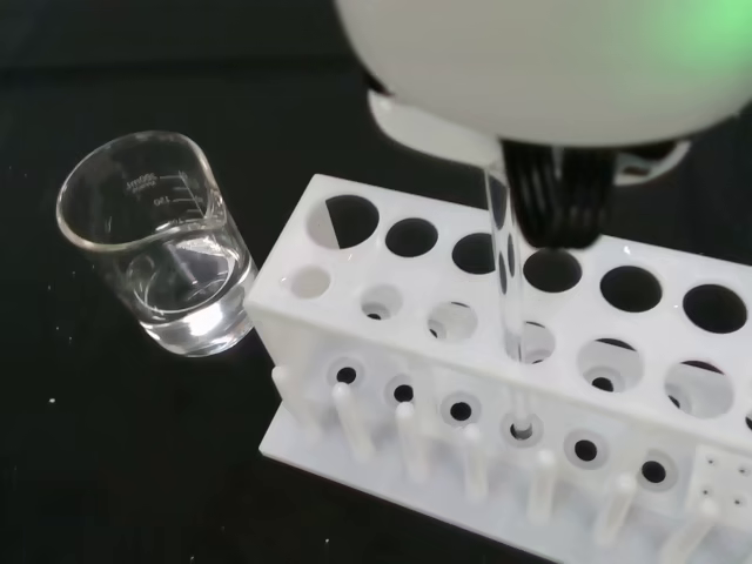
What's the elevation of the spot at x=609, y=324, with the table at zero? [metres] 0.092
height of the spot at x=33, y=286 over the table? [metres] 0.000
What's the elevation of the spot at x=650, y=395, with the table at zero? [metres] 0.091
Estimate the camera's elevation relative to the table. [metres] 0.323
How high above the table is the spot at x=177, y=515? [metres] 0.000
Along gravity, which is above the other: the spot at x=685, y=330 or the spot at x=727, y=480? spot at x=685, y=330
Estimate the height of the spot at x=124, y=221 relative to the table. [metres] 0.059
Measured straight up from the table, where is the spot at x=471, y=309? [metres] 0.090
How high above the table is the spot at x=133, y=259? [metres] 0.089
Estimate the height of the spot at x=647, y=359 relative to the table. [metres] 0.091
